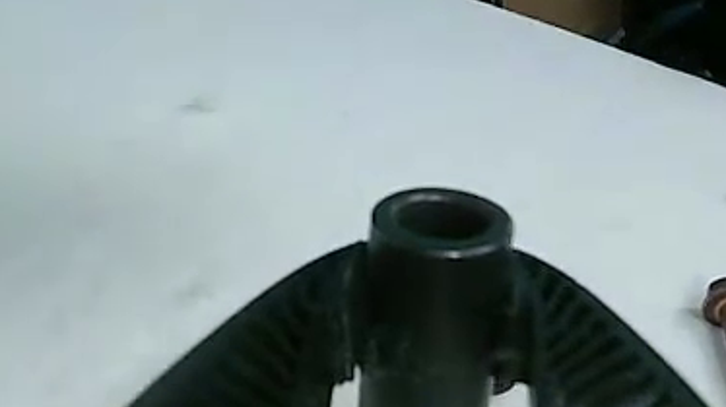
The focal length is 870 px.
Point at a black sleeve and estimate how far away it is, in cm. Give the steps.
Position in the image: (437, 320)
Opposite edges: (356, 334), (517, 329)
Span in the image = sqrt((517 - 356)^2 + (334 - 329)^2) = 161 px
Actual span: about 2.1 cm
Depth = focal length * actual span / span in the image = 870 * 2.1 / 161 = 11.3 cm
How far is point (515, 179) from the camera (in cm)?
38.2
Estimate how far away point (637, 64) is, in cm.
49.3
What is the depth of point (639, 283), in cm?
32.7
